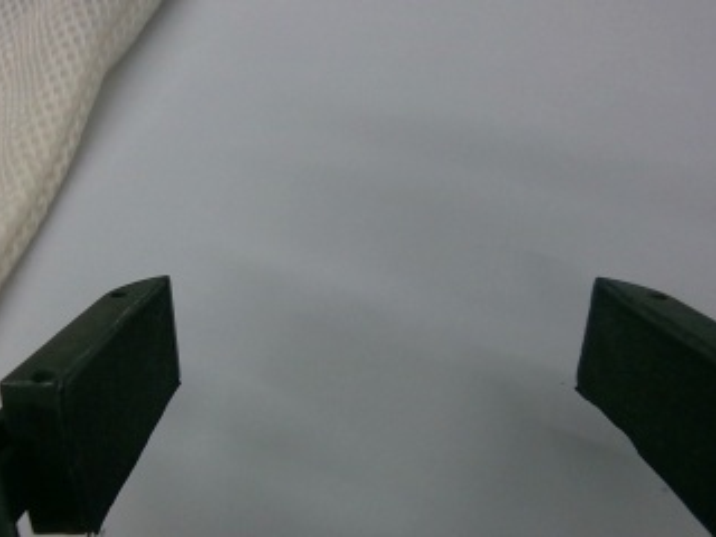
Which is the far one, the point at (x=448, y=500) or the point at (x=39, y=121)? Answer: the point at (x=39, y=121)
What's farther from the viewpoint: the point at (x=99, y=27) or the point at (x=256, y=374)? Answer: the point at (x=99, y=27)
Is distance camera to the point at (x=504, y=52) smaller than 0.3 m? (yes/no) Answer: yes
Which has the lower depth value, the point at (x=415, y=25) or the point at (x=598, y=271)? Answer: the point at (x=598, y=271)
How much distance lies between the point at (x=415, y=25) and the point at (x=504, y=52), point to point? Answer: 0.034 m
